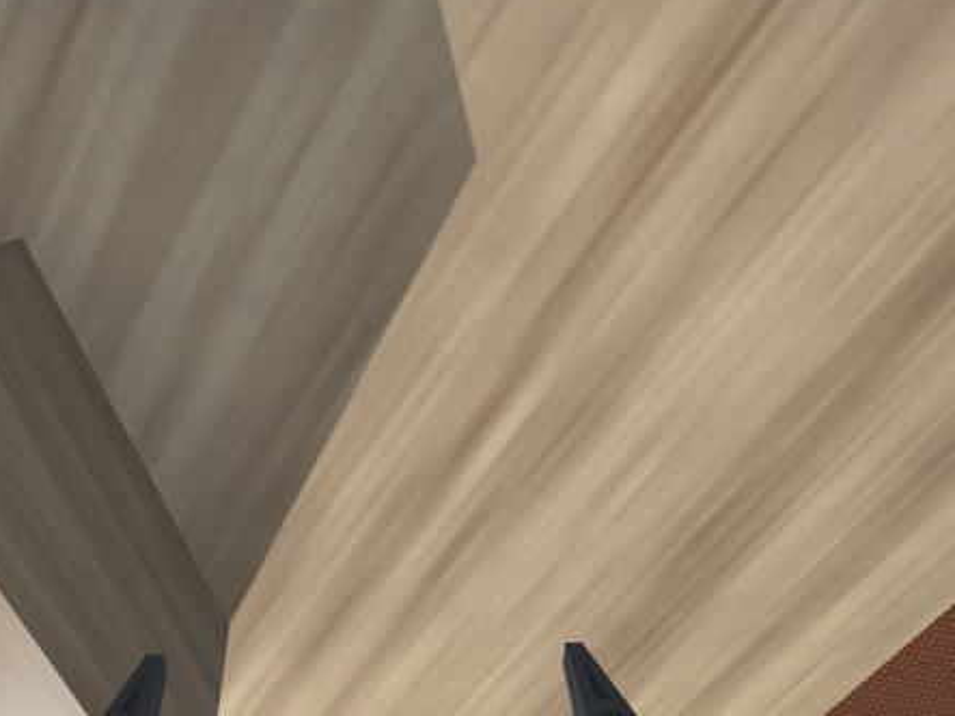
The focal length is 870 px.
In the camera picture, the jaws need to travel toward the block at (5, 512) by going up.
Lining my fingers up with the block at (5, 512) takes a sideways move of 49 millimeters to the left.
For the jaws to point directly at pixel (201, 70), the camera frame direction is up.
